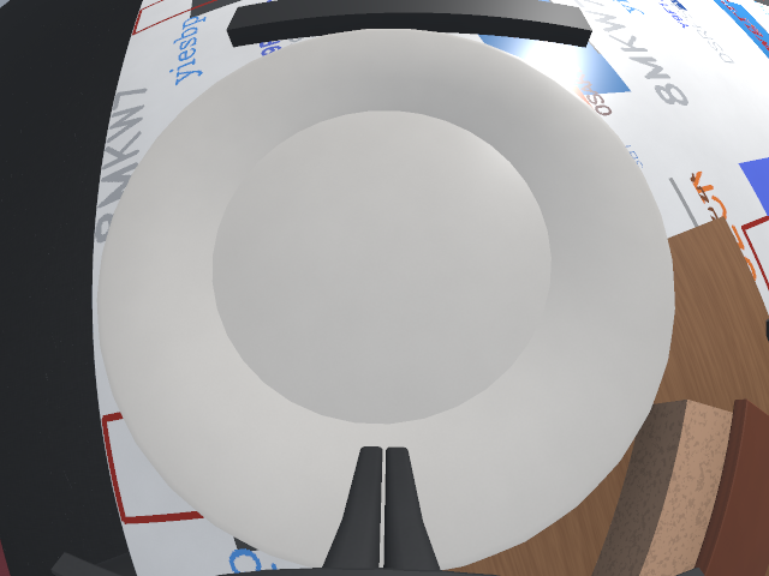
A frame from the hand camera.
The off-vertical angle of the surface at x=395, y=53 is 75 deg.
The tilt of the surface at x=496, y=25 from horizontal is 90 deg.
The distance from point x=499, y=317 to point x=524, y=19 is 0.183m.
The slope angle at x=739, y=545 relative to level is 21 deg.
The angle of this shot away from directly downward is 19 deg.
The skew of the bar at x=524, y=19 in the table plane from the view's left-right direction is 1 deg.
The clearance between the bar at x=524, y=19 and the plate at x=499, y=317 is 0.023m.
